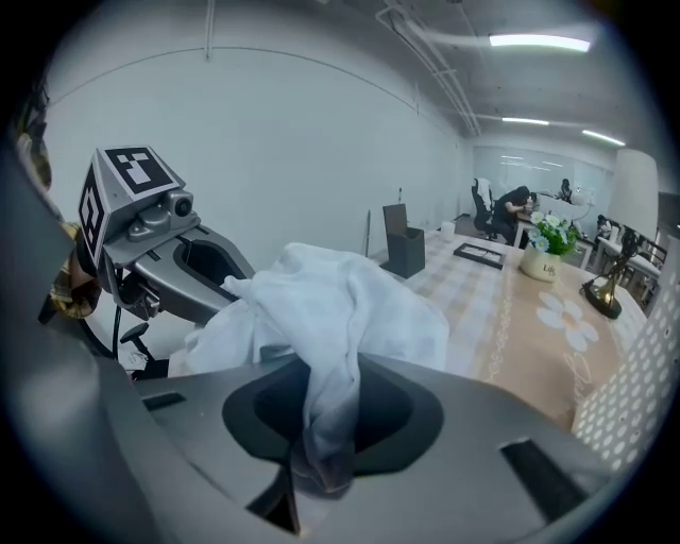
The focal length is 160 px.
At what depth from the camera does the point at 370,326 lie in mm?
107

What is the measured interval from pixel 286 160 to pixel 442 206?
117.16 inches

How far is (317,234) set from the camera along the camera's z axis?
1227 mm

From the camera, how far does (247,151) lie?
74.2 centimetres

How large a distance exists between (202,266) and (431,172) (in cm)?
298.9

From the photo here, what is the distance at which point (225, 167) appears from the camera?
0.704 metres

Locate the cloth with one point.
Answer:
[329,304]

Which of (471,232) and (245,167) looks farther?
(471,232)

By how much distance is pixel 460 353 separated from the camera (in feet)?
0.582

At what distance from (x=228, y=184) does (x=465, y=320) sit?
1160mm

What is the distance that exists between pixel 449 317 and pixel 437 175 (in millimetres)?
3024

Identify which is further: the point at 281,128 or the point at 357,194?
the point at 357,194

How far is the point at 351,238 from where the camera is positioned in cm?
146.3

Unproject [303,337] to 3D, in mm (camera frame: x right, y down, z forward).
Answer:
(-23, 42, 94)

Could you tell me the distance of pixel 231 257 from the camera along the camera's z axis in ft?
0.437

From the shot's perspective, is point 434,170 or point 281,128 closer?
point 281,128

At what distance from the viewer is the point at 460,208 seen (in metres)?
3.476

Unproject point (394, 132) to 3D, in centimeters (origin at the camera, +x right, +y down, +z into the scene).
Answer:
(61.9, -155.2, 141.4)
